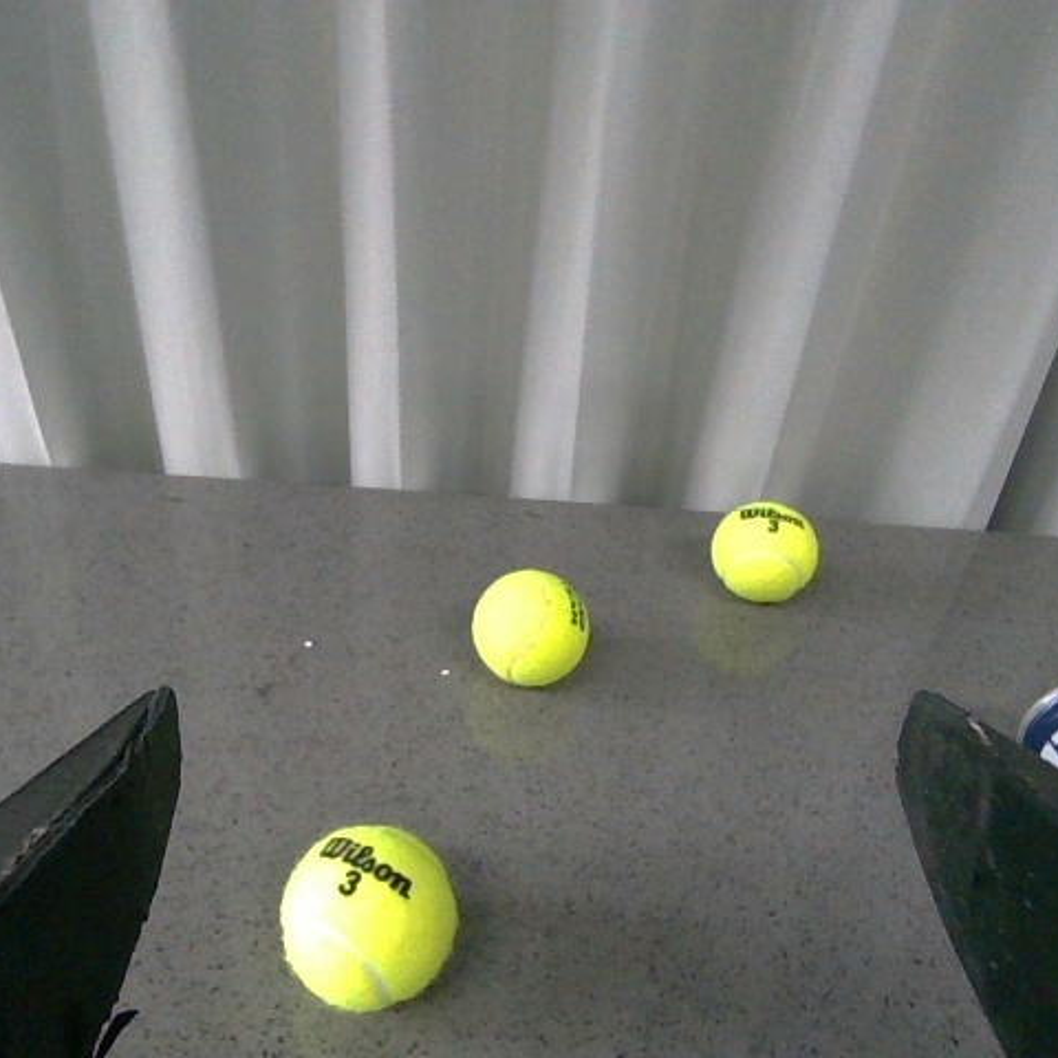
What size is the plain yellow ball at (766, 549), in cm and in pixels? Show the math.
Actual span: about 6.9 cm
Endpoints: (729, 587), (802, 514)
Apparent span = sqrt((802 - 729)^2 + (587 - 514)^2) = 103 px
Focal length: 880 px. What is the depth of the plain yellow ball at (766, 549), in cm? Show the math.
Distance = focal length * actual span / apparent span = 880 * 6.9 / 103 = 59.0 cm
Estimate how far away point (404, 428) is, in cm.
69.0
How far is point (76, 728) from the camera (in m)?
0.472
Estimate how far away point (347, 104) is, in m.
0.569
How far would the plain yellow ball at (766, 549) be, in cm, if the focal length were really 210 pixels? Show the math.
Distance = focal length * actual span / apparent span = 210 * 6.9 / 103 = 14.1 cm
